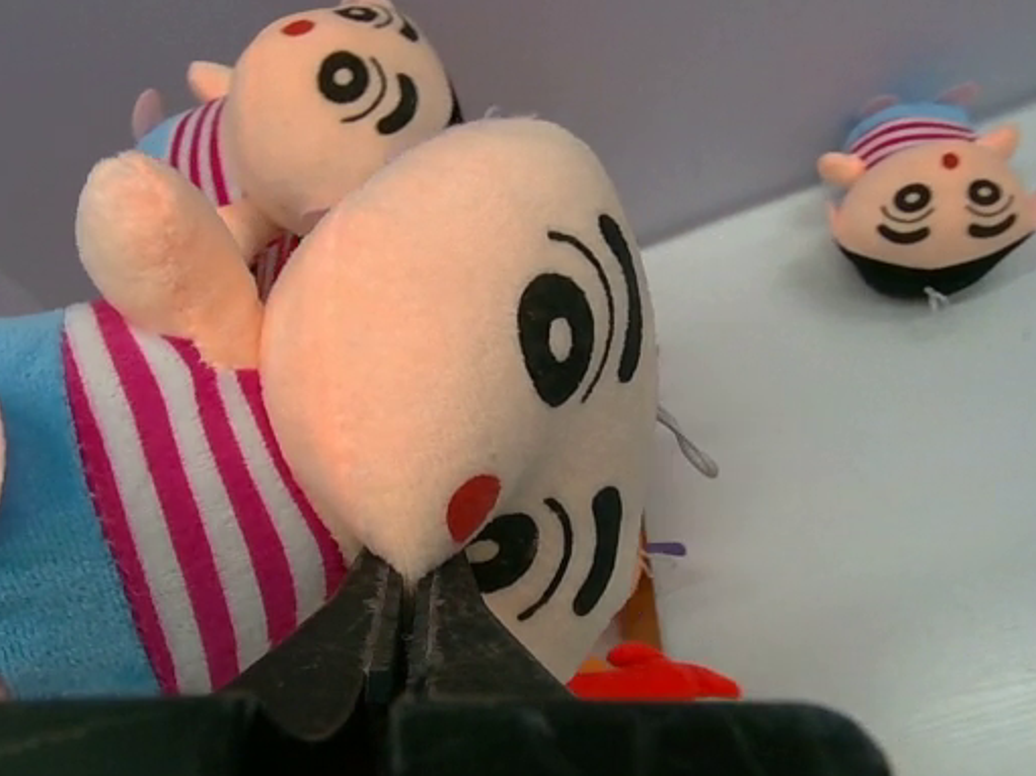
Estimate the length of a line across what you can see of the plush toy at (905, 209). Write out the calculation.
True span ≈ 14.0 cm
Edge pixels: (850, 258), (997, 128)
Apparent span = √((997 - 850)² + (258 - 128)²) = 196 px
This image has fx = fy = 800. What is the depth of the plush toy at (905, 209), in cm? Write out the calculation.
Distance = focal length × true span / apparent span = 800 × 14.0 / 196 = 57.1 cm
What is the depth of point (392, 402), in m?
0.12
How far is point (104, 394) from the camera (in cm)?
12.5
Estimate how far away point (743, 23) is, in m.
0.53
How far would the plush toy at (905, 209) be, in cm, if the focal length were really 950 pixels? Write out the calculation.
Distance = focal length × true span / apparent span = 950 × 14.0 / 196 = 67.9 cm
